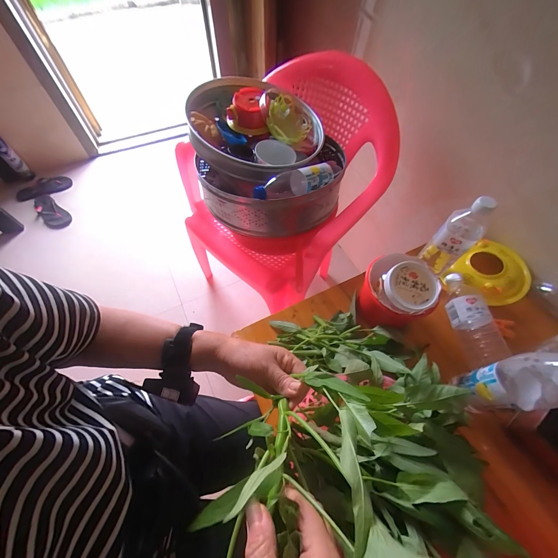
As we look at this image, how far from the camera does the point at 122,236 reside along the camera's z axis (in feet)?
4.450

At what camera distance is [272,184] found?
0.589 m

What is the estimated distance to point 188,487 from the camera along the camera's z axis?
12.75 inches

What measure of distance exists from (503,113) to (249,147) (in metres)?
0.693

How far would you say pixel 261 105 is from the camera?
64.0cm

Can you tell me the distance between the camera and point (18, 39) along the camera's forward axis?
1121 millimetres

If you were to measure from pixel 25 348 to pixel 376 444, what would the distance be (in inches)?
16.44

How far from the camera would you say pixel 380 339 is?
0.478m

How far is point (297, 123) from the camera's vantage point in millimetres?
669

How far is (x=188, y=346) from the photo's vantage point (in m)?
0.351

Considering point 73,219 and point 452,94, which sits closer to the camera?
point 452,94

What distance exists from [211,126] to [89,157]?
4.256 feet

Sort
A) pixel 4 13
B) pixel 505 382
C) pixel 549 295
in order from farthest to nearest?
pixel 4 13
pixel 549 295
pixel 505 382

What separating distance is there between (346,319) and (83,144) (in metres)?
1.780

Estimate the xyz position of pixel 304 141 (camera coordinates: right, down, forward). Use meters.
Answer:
(0.068, -0.365, 0.687)

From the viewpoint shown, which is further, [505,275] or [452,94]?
[452,94]

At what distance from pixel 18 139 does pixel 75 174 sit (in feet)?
1.124

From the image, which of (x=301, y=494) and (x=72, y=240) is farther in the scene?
(x=72, y=240)

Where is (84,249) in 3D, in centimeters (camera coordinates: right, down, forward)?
(-97.9, -14.9, 130.3)

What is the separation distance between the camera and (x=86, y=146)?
148.7 centimetres

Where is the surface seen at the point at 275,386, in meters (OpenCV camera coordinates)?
(-0.004, 0.132, 0.317)

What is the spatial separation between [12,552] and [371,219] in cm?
117.8

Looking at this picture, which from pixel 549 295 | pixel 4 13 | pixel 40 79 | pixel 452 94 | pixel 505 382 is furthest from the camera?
pixel 40 79
